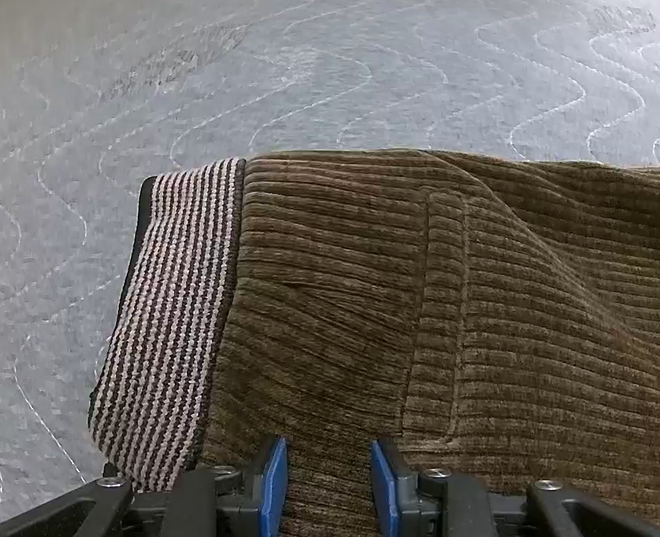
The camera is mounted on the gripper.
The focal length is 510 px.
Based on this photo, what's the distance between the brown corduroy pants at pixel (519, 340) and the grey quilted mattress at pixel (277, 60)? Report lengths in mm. Roughly 282 mm.
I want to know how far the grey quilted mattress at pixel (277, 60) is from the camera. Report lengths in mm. Maybe 349 mm.
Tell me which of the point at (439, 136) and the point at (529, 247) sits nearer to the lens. It looks like the point at (529, 247) is nearer.
